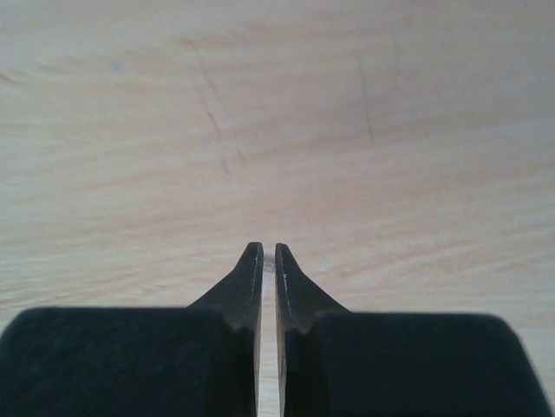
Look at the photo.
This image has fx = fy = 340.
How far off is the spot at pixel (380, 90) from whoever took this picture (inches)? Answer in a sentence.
The picture puts the spot at pixel (380, 90) at a depth of 8.7 in.

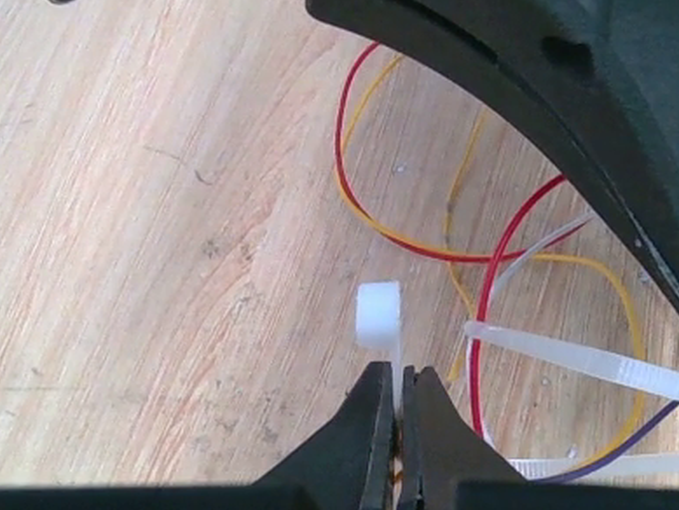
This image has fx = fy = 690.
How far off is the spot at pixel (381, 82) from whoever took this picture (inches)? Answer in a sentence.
The picture puts the spot at pixel (381, 82) at a depth of 12.0 in.

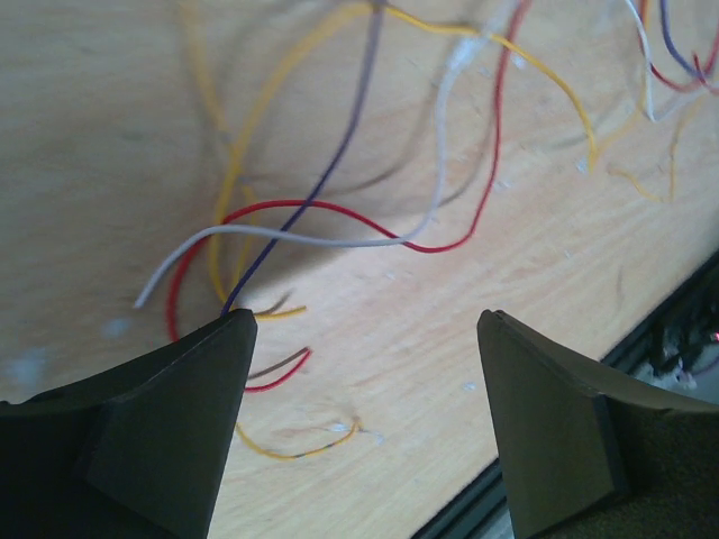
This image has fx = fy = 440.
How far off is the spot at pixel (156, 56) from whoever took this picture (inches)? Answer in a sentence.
The picture puts the spot at pixel (156, 56) at a depth of 4.5 in.

